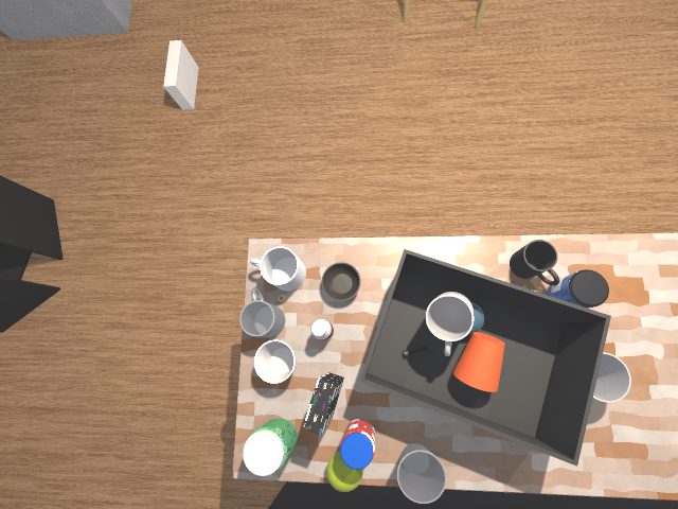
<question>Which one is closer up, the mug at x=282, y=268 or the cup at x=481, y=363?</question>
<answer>The cup</answer>
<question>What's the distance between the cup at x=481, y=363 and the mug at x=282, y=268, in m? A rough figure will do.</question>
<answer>Roughly 0.49 metres</answer>
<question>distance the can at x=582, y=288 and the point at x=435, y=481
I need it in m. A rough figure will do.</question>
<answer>Roughly 0.47 metres</answer>
